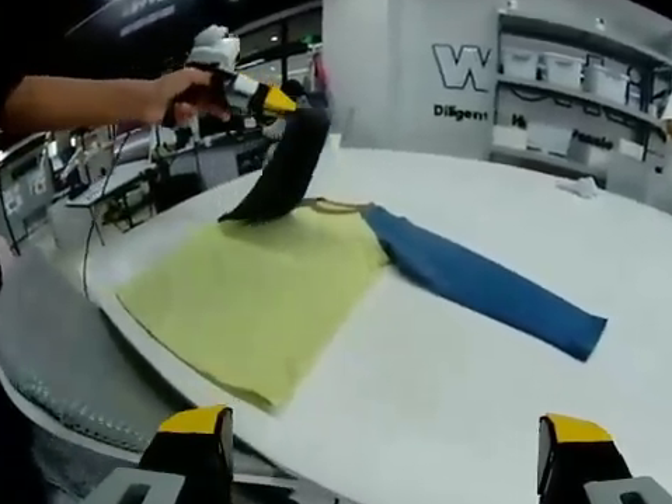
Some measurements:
camera-to-spot at (310, 246) minus camera-to-blue sleeve @ (481, 280)? Report lengths in cm.
Approx. 11.2 centimeters.
distance from camera to the spot at (246, 89)? Report lengths in cm.
Approx. 33.9 centimeters.
Is the gap between the camera and the white table @ (574, 406) smaller than 10 centimeters?
No.
